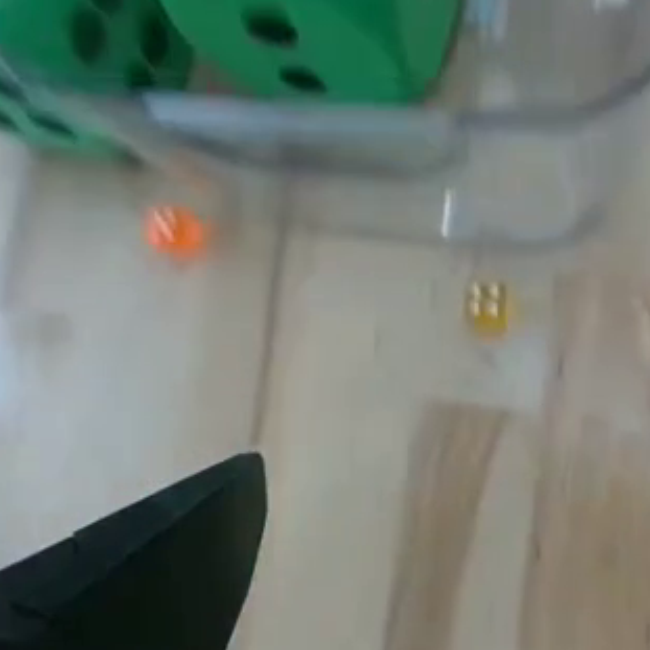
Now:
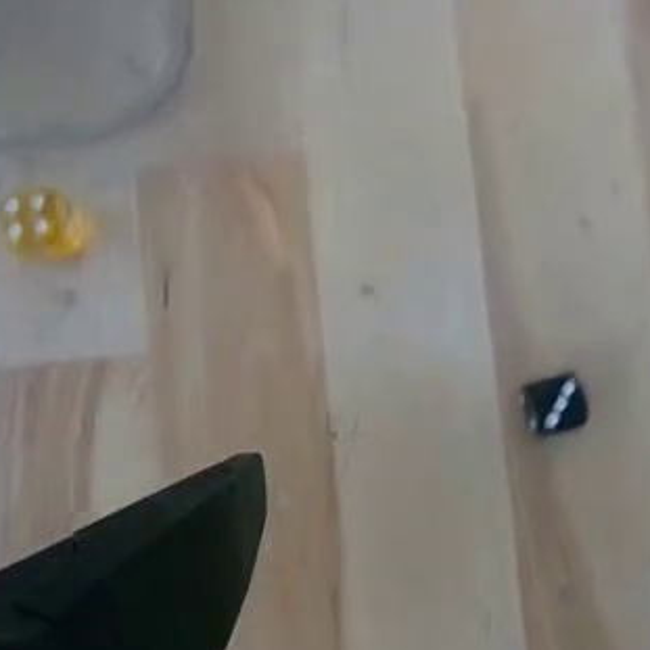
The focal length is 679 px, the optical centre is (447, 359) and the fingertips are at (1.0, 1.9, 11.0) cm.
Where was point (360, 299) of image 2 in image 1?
out of view
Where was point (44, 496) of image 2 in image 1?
[445, 503]
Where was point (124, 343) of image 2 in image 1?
[523, 402]
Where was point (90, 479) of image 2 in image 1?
[480, 498]
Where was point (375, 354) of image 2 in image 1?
out of view
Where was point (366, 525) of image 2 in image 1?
out of view
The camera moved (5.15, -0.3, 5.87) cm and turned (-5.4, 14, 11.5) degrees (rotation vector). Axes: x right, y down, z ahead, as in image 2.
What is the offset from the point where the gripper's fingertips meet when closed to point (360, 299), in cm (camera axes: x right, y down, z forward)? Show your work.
In image 1: out of view, so can't triangulate
Depth ≈ 17.4 cm
Right of the camera = (x − centre x) × depth ÷ focal length = (360 − 447) × 17.4 ÷ 679 = -2.2 cm
Down from the camera = (y − centre y) × depth ÷ focal length = (299 − 359) × 17.4 ÷ 679 = -1.5 cm
Offset = (right, down, depth) − fingertips = (-2.2, -1.5, 17.4) − (1.0, 1.9, 11.0) = (-3.2, -3.4, 6.4) cm
Is that point where the fingertips would close? no
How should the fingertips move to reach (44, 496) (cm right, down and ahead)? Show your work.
In image 1: (445, 503)
Lens distortion: small
Corrected for the turn = (445, 503) rotated by (5.4, -14, -11.5) degrees = (301, 455)
Disparity in x = 301 − 44 = 257 px
Pixels from centre = 301 − 447 = -146 px
Depth = (focal length × move right − pixels from centre × move ahead) ÷ disparity = (679 × 5.15 − (-146) × 5.87) ÷ 257 = (3496.85 − (-857.02)) ÷ 257 = 4353.87 ÷ 257 = 16.9 cm
Right of the camera = (x − centre x) × depth ÷ focal length = (44 − 447) × 16.9 ÷ 679 = -10.0 cm
Down from the camera = (y − centre y) × depth ÷ focal length = (496 − 359) × 16.9 ÷ 679 = 3.4 cm
Offset = (right, down, depth) − fingertips = (-10.0, 3.4, 16.9) − (1.0, 1.9, 11.0) = (-11.0, 1.5, 5.9) cm
Is that point where the fingertips would close? no
